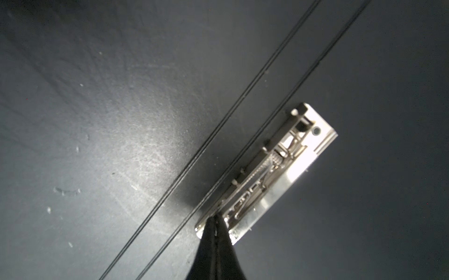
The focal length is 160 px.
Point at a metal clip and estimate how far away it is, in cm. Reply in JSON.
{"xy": [306, 134], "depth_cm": 8.8}
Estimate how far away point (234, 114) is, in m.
0.09
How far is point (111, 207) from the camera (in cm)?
9.5
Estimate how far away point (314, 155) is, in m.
0.09
